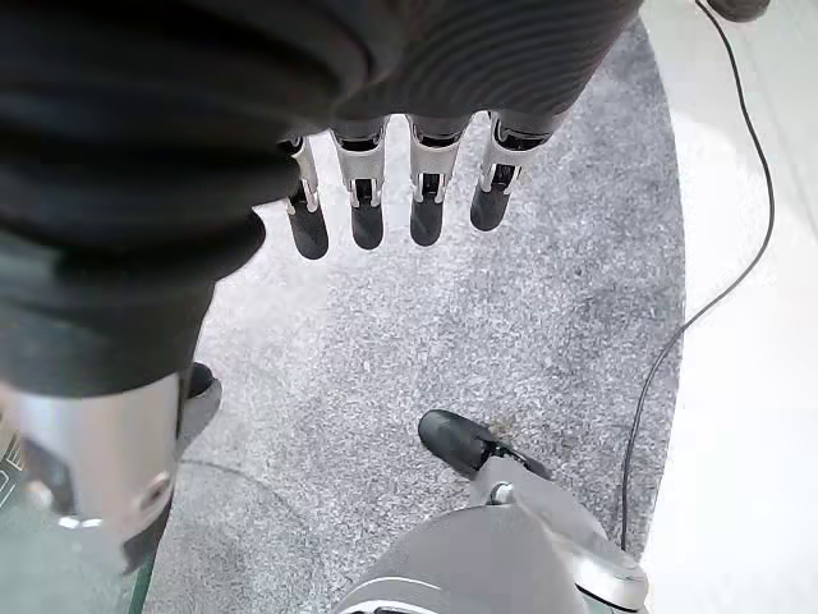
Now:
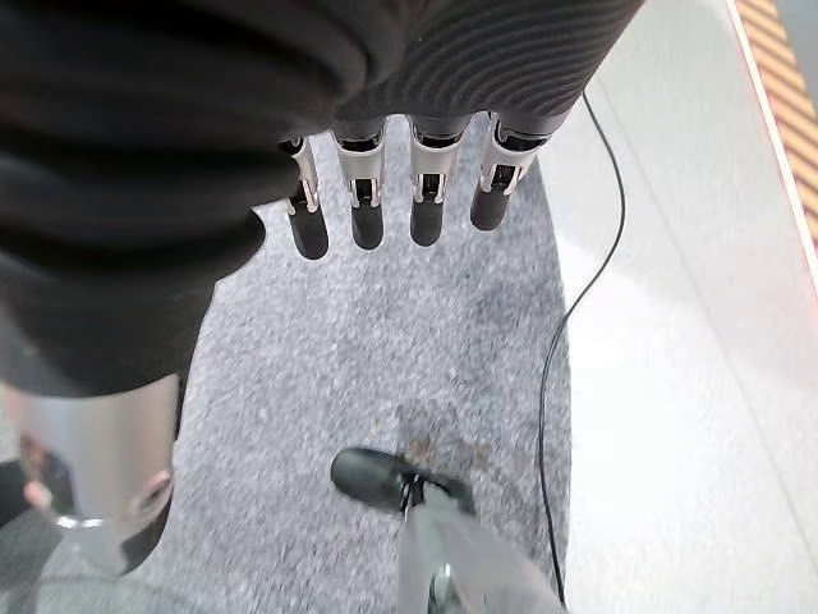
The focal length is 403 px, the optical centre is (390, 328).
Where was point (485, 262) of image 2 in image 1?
[600, 261]
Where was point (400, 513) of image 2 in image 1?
[477, 475]
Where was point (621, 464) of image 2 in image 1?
[720, 489]
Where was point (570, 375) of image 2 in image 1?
[678, 387]
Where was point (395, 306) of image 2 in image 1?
[499, 291]
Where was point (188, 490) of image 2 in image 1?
[300, 414]
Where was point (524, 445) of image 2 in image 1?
[613, 446]
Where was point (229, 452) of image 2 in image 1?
[336, 390]
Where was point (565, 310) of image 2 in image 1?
[683, 320]
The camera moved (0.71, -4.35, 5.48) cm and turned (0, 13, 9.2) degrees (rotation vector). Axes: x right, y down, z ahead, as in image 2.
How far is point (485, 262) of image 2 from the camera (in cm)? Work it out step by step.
Match in image 1: (600, 261)
Lens distortion: small
Corrected for the turn = (600, 261) rotated by (0, -13, -9.2) degrees = (483, 243)
Disparity in y = 243 - 262 = -19 px
Pixels from centre = 243 - 328 = -85 px
Depth = (focal length × move down - pixels from centre × move ahead) / disparity = (403 × (-4.35) - (-85) × 5.48) / (-19) = (-1753.05 - (-465.8)) / (-19) = -1287.25 / (-19) = 67.8 cm
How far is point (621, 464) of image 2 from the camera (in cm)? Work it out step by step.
Match in image 1: (720, 489)
Lens distortion: small
Corrected for the turn = (720, 489) rotated by (0, -13, -9.2) degrees = (607, 426)
Disparity in y = 426 - 464 = -38 px
Pixels from centre = 426 - 328 = 98 px
Depth = (focal length × move down - pixels from centre × move ahead) / disparity = (403 × (-4.35) - 98 × 5.48) / (-38) = (-1753.05 - 537.04) / (-38) = -2290.09 / (-38) = 60.3 cm
